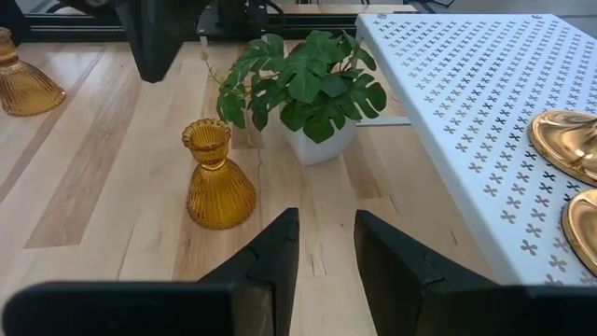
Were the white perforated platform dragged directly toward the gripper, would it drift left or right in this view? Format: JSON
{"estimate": "left"}

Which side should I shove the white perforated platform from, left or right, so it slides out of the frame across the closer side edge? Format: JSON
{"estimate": "left"}

